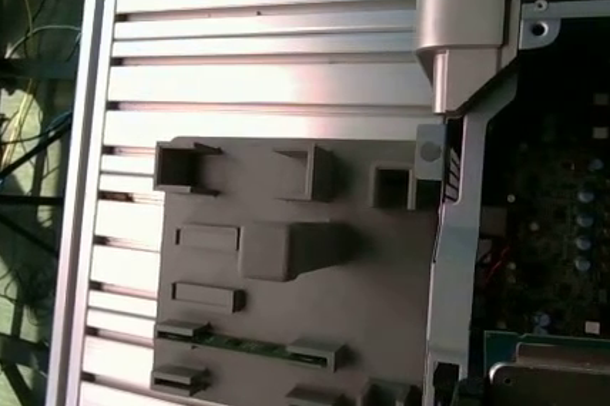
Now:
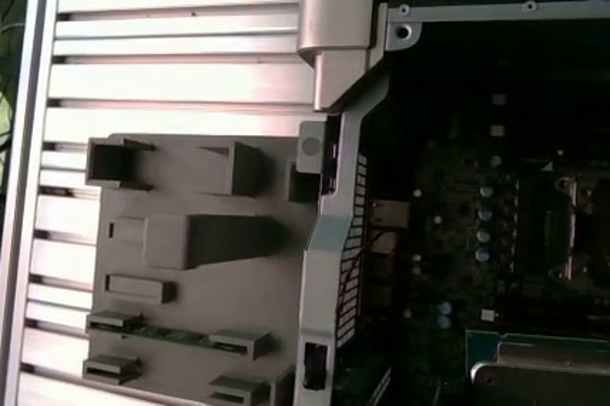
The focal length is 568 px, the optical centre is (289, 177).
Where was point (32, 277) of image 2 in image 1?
[92, 283]
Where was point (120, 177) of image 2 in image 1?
[189, 182]
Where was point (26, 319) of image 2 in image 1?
[86, 327]
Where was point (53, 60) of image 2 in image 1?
[111, 62]
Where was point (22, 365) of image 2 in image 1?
[82, 374]
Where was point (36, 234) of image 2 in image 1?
[95, 240]
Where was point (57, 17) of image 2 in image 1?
[115, 18]
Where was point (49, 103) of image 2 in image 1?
[108, 106]
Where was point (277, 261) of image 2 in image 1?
[353, 269]
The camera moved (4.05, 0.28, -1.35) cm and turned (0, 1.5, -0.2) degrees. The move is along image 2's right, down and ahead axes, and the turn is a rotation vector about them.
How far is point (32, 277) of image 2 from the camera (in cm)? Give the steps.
Same point in image 1: (92, 283)
Lens distortion: small
With the camera's turn undone = (92, 283) rotated by (0, -1.5, 0.2) degrees = (75, 283)
Shift in x = 75 − 32 = 43 px
Pixels from centre = 75 − 289 = -214 px
Depth = (focal length × move right − pixels from centre × move ahead) / shift = (568 × 4.05 − (-214) × (-1.35)) / 43 = (2300.4 − 288.9) / 43 = 2011.5 / 43 = 46.8 cm
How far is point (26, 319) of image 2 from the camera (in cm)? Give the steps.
Same point in image 1: (86, 327)
Lens distortion: small
With the camera's turn undone = (86, 327) rotated by (0, -1.5, 0.2) degrees = (69, 328)
Shift in x = 69 − 26 = 43 px
Pixels from centre = 69 − 289 = -220 px
Depth = (focal length × move right − pixels from centre × move ahead) / shift = (568 × 4.05 − (-220) × (-1.35)) / 43 = (2300.4 − 297) / 43 = 2003.4 / 43 = 46.6 cm
